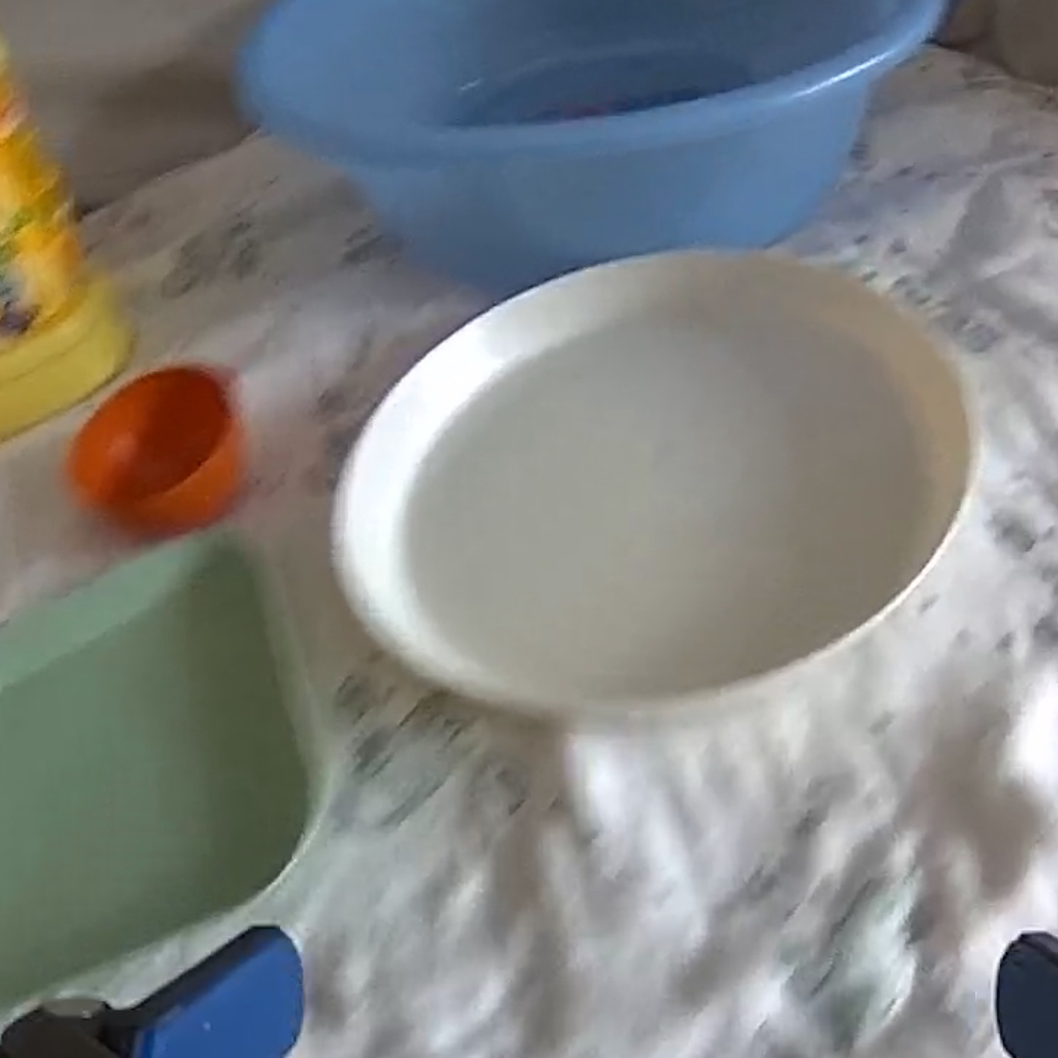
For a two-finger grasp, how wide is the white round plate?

The real-world width of the white round plate is close to 0.189 m.

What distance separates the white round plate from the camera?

The distance between the lens and the white round plate is 0.321 m.

